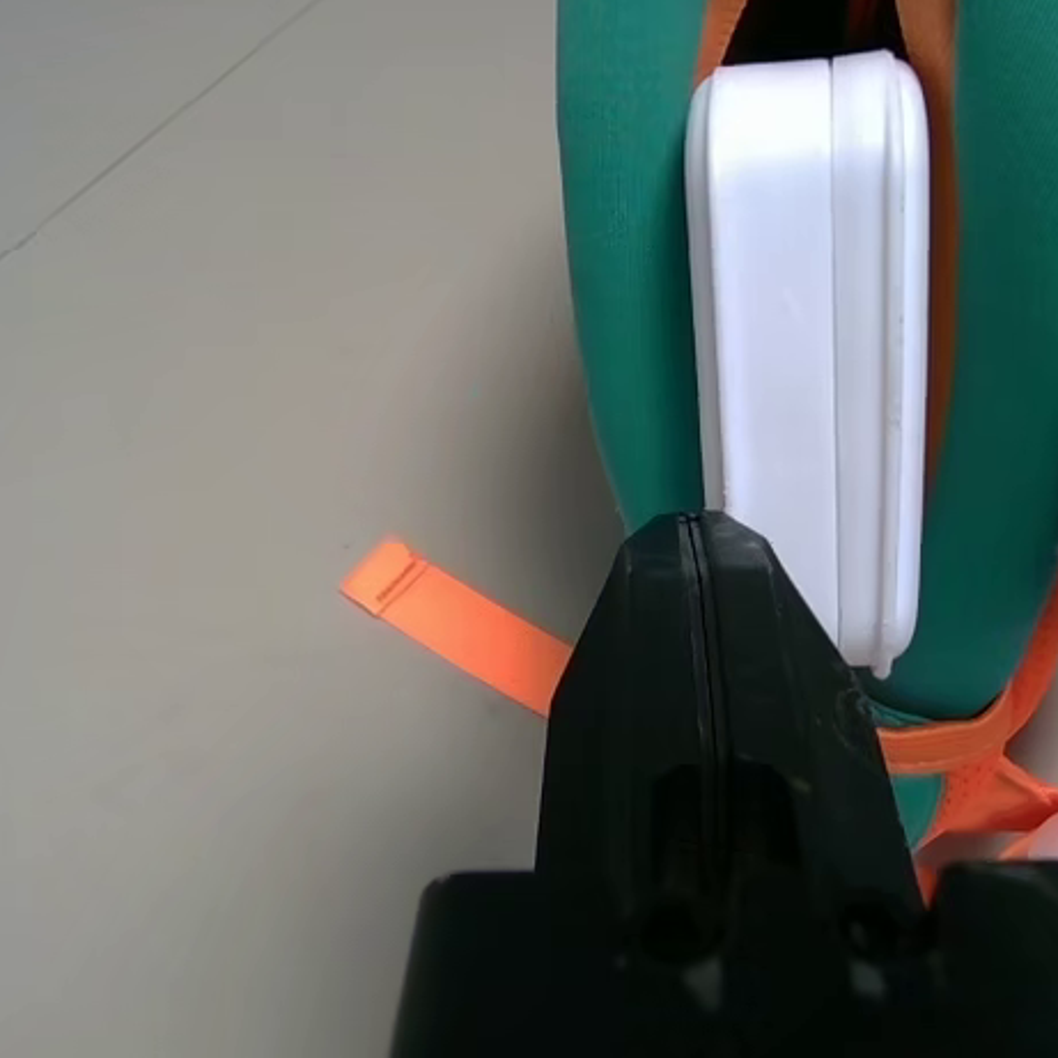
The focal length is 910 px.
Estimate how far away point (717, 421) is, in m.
0.115
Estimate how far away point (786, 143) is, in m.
0.104
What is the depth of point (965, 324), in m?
0.113
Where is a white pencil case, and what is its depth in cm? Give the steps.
Location: (804, 152)
Endpoints: (698, 364), (923, 364)
Size in the image = 923 − 698 = 225 px
Actual size ≈ 2.7 cm
Depth = focal length × actual size ÷ size in the image = 910 × 2.7 ÷ 225 = 10.9 cm
